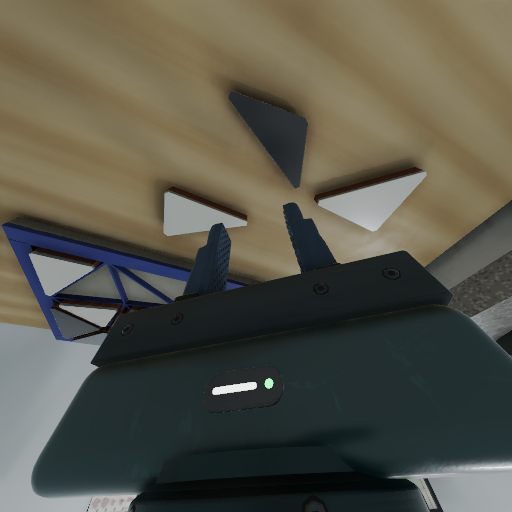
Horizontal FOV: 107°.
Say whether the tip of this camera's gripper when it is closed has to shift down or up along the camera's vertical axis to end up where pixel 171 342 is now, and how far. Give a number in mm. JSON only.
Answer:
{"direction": "down", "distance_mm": 53}

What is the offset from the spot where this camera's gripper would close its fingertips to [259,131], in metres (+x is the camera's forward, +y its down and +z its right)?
(0.000, -0.074, 0.003)

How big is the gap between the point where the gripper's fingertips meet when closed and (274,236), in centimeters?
8.5

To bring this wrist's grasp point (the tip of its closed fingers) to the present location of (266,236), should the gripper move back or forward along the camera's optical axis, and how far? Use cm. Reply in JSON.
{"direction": "forward", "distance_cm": 8.1}

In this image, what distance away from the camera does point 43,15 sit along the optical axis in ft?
0.39

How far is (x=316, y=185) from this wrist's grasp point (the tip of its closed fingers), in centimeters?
9.0

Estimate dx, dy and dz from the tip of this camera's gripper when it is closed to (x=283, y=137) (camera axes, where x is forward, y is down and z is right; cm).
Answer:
(0.3, -7.2, 2.3)

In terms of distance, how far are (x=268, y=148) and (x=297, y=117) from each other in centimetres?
3.0

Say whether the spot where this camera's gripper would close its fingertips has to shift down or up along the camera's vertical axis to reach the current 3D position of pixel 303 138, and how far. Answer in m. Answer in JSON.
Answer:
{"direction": "up", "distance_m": 0.071}

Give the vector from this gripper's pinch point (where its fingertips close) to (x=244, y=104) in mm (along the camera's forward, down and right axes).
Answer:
(-11, -87, -8)

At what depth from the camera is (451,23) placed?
0.419 ft

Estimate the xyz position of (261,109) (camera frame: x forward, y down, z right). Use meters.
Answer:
(0.142, -0.111, 0.004)

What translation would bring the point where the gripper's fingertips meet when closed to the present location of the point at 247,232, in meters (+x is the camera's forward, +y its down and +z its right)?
(0.076, -0.003, -0.010)

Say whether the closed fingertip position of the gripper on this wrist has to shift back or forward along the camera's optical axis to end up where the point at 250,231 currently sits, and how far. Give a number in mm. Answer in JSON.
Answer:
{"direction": "forward", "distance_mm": 76}

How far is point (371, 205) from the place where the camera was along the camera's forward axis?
194 millimetres

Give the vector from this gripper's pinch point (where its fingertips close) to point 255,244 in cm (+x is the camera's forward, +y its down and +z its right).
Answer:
(8.8, 1.1, 0.0)

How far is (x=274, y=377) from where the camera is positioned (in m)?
0.04

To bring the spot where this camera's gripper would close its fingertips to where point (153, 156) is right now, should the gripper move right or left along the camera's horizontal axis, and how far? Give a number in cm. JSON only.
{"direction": "left", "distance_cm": 9.4}

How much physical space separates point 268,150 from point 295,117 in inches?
1.19

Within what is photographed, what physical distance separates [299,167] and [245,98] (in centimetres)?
6.7
